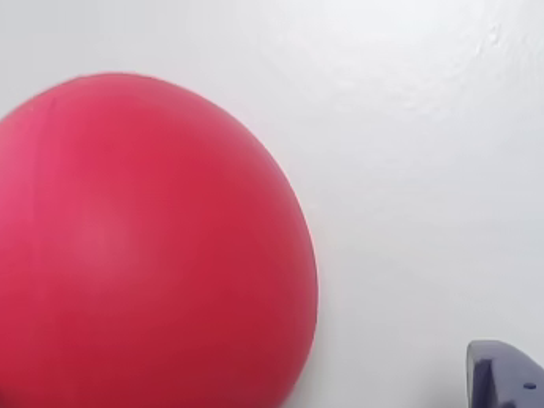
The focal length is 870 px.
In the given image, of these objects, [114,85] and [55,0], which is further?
[55,0]

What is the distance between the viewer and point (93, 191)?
12.1 centimetres

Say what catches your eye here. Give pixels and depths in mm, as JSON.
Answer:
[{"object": "red ball", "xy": [126, 271], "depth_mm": 118}]

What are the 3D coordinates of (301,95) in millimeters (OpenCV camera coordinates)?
(6, -24, 188)

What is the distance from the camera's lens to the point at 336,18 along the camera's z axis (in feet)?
0.61

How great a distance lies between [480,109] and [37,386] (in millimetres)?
112

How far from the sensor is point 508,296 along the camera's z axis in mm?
181

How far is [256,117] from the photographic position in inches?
7.43

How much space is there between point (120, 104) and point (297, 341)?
0.157 ft

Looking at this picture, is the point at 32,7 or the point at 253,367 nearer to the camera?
the point at 253,367

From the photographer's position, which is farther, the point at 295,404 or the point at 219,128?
the point at 295,404

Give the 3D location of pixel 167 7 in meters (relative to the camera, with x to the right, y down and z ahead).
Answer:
(-0.025, -0.045, 0.193)

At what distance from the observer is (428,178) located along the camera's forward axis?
0.602ft

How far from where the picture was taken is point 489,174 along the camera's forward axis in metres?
0.18

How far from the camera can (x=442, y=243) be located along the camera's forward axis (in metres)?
0.18

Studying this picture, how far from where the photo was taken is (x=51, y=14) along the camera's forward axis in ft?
0.64

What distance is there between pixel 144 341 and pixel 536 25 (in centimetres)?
11.5

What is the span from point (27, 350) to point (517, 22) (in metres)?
0.13
